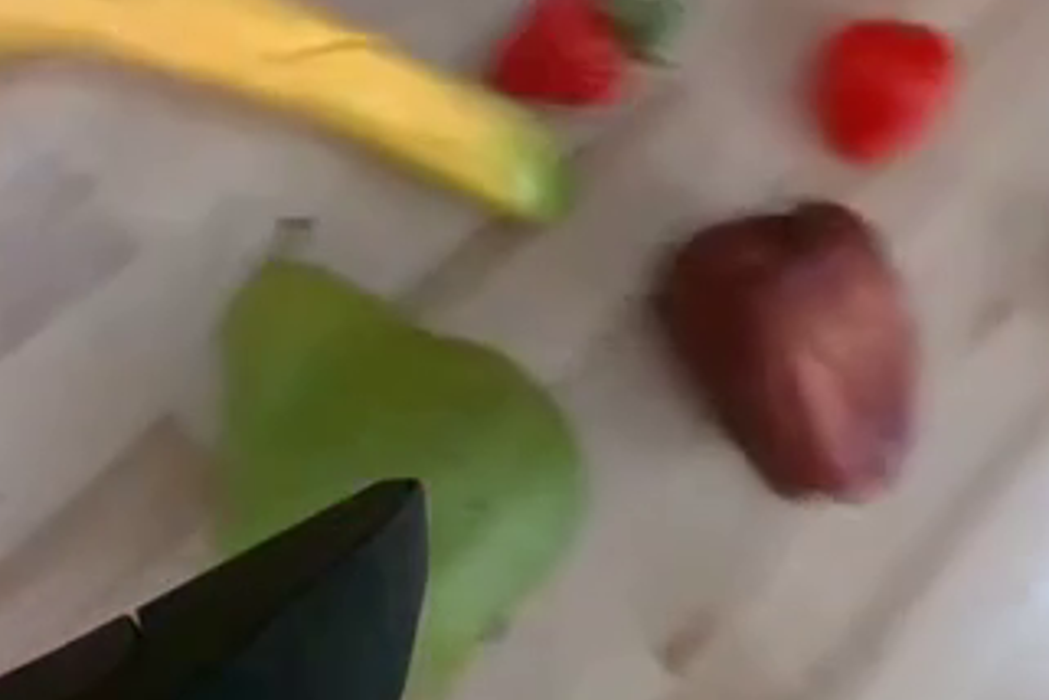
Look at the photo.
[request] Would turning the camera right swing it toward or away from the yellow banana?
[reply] away from
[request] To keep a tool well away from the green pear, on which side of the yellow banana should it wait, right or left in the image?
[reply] left
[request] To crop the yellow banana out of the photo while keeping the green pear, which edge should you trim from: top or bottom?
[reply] top
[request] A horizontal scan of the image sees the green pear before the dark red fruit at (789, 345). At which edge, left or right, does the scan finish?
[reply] right
